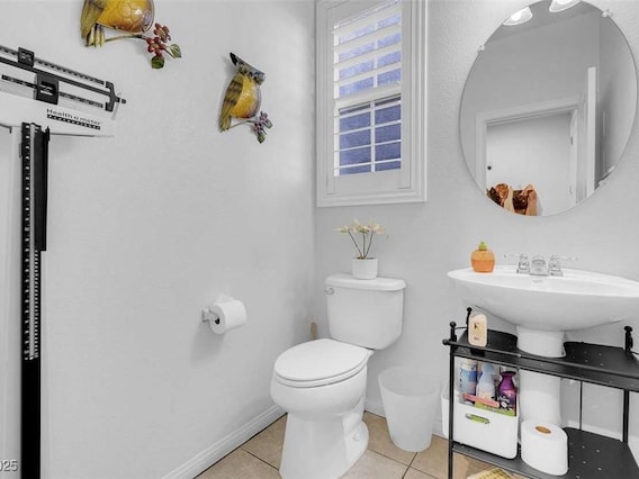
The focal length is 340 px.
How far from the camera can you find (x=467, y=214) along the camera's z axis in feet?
5.42

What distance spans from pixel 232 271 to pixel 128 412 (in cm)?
67

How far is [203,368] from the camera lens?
58.4 inches

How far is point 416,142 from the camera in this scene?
176 centimetres

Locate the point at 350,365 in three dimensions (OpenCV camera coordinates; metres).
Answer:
(0.13, 0.52, 1.40)

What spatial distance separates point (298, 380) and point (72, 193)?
3.27 ft

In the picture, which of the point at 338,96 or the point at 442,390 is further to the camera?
the point at 338,96

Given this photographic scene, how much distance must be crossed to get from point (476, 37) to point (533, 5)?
0.23 meters

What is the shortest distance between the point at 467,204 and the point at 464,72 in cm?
63

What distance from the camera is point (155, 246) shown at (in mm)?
1297

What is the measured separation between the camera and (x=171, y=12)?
1321 millimetres

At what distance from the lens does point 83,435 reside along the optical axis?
1106 millimetres

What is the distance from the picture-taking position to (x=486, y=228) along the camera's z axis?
160cm

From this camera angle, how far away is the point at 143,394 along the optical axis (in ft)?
4.16

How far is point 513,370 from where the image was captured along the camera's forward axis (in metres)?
1.43

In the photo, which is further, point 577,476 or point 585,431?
point 585,431

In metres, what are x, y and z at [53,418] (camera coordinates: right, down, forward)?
(-0.81, 0.55, 1.04)

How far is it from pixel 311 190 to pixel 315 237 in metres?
0.29

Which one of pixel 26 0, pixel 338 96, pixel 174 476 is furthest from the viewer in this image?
pixel 338 96

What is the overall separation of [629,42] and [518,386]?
1.40 m

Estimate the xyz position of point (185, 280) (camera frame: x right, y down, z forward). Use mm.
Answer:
(-554, 169, 1403)

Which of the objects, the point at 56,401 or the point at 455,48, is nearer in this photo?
the point at 56,401

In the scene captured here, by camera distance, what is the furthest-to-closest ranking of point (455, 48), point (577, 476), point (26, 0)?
point (455, 48) → point (577, 476) → point (26, 0)
